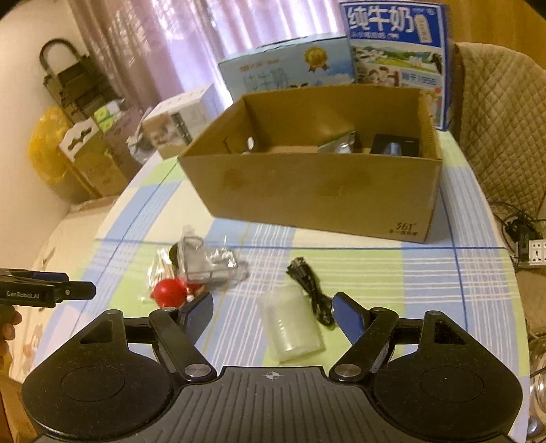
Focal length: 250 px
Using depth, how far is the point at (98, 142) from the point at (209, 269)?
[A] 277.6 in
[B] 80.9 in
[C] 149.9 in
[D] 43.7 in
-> D
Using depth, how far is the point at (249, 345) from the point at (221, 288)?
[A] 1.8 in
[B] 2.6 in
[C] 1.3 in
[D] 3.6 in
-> D
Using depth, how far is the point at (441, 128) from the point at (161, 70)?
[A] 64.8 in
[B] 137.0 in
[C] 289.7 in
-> A
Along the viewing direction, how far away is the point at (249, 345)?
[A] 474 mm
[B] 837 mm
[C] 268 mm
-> C
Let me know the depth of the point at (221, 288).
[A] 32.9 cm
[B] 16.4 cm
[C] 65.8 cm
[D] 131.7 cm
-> A
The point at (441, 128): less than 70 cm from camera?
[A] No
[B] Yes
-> B
